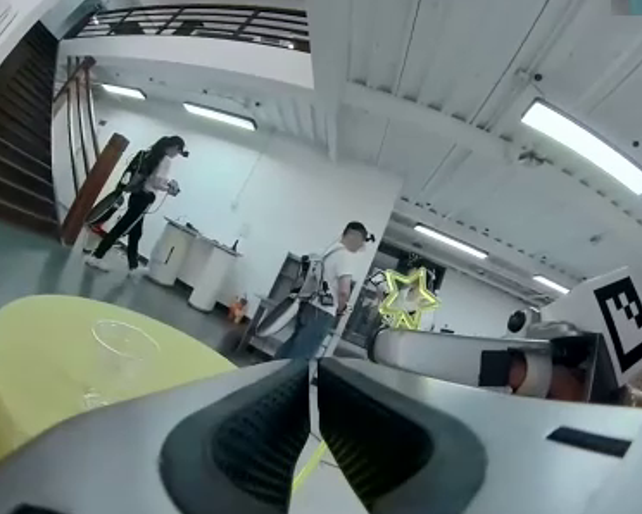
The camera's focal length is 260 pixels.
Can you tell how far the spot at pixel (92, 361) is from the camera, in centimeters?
Somewhere near 36.3 centimeters.
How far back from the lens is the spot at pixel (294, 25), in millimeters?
2418 millimeters or so.
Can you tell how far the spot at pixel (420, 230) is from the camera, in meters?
Roughly 3.605 meters.
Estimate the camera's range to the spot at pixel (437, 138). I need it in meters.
It's 2.288 meters away.
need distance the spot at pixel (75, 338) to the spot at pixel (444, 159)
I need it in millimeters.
3061 millimeters or so.
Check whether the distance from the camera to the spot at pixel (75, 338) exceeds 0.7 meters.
No
